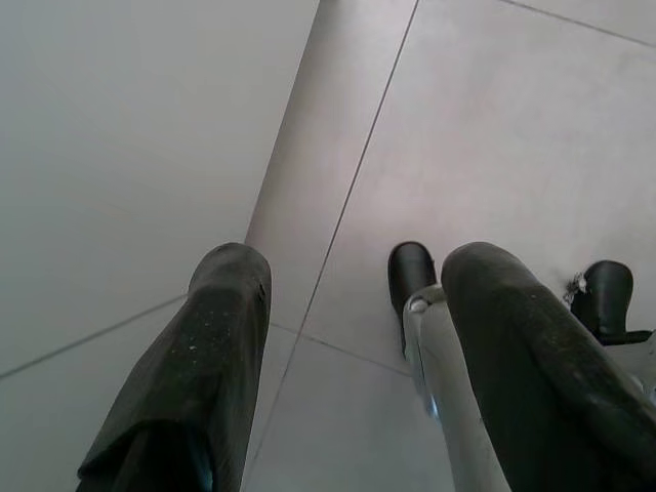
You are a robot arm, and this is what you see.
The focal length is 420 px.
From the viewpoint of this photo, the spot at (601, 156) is 0.60 meters away.
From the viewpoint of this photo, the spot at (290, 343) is 0.67 meters away.
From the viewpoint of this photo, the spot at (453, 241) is 0.63 meters away.
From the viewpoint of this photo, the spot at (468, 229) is 0.63 meters away.
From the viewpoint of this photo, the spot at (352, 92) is 0.62 meters away.
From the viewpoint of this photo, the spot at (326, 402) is 0.67 meters away.
